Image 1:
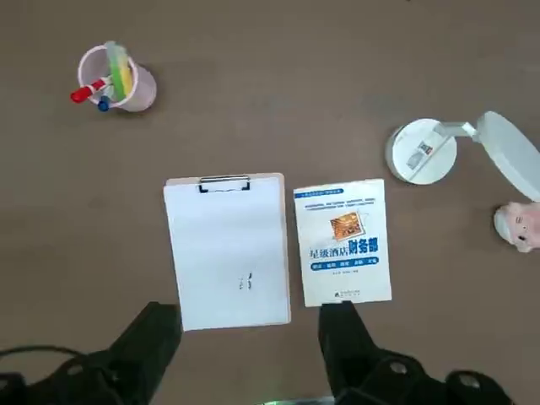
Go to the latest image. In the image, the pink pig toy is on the right.
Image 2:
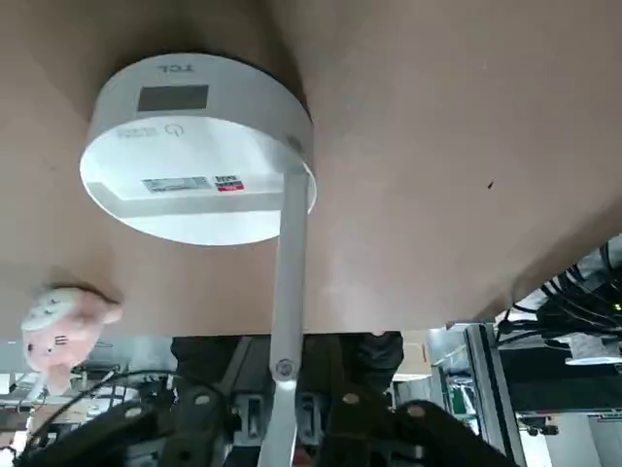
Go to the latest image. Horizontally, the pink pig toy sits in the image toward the left.
